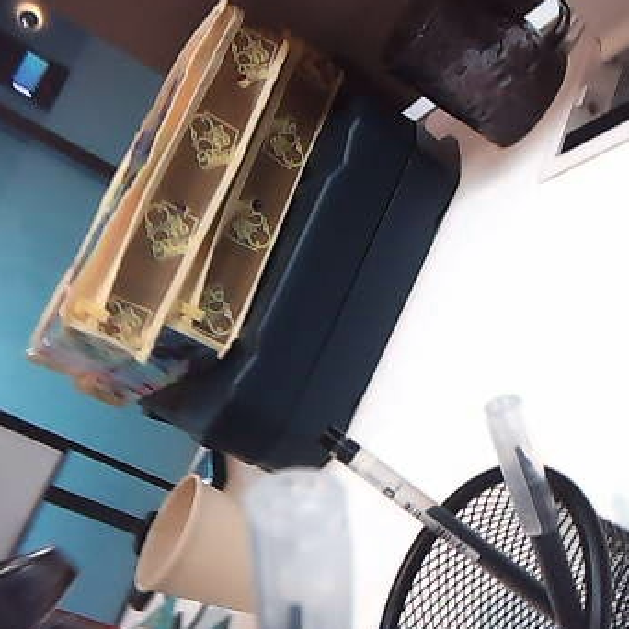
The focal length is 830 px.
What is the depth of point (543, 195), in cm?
49.8
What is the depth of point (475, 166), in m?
0.606
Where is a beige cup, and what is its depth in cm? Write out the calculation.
Location: (197, 550)
Endpoints: (193, 598), (216, 490)
Span in pixels = √((216 - 193)² + (598 - 490)²) = 110 px
Actual span ≈ 6.5 cm
Depth = focal length · actual span / span in pixels = 830 · 6.5 / 110 = 49.0 cm
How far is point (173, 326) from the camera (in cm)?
57.9
